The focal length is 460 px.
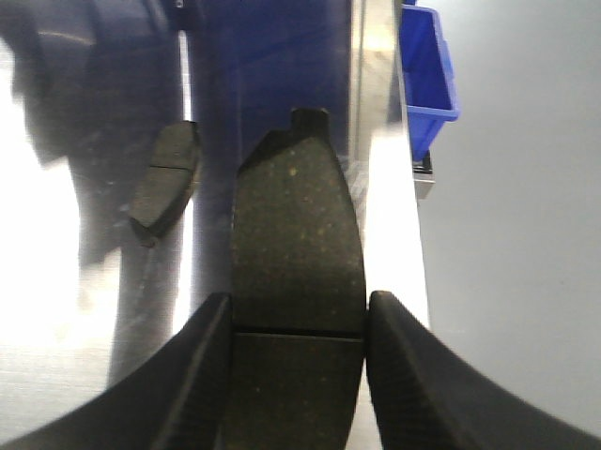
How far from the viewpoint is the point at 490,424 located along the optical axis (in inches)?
2.55

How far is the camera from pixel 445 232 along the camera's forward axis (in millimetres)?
1242

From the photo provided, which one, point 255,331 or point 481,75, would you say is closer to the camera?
point 255,331

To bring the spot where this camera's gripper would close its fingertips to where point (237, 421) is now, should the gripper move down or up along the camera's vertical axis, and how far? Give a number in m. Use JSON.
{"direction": "down", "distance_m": 0.024}

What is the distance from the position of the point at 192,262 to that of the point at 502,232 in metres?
1.11

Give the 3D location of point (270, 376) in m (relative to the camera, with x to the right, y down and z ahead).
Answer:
(-0.008, 0.042, 0.120)

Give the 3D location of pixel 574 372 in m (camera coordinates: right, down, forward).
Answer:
(0.620, 0.368, 1.072)

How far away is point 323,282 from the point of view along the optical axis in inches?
4.72

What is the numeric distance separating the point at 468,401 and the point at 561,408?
1173mm

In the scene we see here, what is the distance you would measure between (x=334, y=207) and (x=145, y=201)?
0.24 m

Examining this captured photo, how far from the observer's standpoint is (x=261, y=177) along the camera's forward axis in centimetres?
12.9

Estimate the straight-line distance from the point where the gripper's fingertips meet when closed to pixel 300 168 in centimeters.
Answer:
4.3

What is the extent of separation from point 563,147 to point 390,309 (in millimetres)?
1494

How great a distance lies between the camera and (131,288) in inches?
12.13

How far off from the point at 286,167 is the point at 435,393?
74 millimetres

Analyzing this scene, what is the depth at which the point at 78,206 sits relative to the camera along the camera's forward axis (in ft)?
1.13

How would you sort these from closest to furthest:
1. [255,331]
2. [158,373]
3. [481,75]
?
1. [158,373]
2. [255,331]
3. [481,75]

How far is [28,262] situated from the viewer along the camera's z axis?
1.054 ft

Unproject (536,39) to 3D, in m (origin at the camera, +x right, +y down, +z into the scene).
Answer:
(0.803, -0.595, 1.607)

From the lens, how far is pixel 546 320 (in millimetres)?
1127

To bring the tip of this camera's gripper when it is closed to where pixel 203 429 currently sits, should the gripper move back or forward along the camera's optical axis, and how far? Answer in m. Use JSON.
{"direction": "back", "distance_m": 0.034}

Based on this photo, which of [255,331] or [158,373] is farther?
[255,331]

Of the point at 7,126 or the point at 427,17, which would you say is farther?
the point at 427,17

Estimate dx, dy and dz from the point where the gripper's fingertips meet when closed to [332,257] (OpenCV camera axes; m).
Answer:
(0.008, -0.018, 0.001)

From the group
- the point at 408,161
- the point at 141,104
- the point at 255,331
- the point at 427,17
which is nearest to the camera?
the point at 255,331

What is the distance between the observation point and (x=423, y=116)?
99.3 cm

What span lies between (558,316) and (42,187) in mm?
1157
